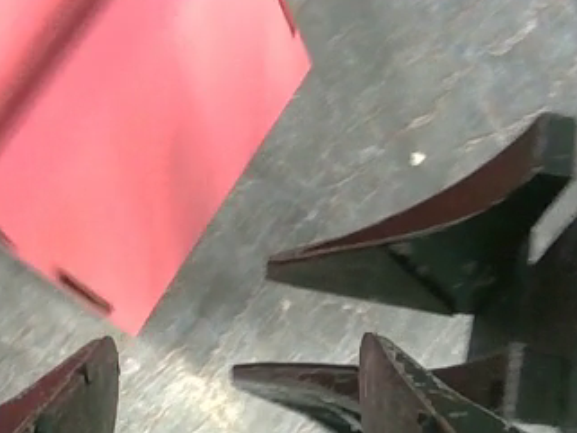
How far back from the lens is pixel (x=522, y=196) in cm?
19.1 cm
How far back from the lens is pixel (x=133, y=256) in cm?
23.6 cm
How far back from the lens is pixel (x=51, y=335) in cm?
25.9 cm
How far back from the lens is pixel (x=518, y=13) in cm?
37.8 cm
How far back from the lens is pixel (x=268, y=187) in cm?
30.5 cm
How far back from the lens is pixel (x=342, y=97) in cm?
32.3 cm
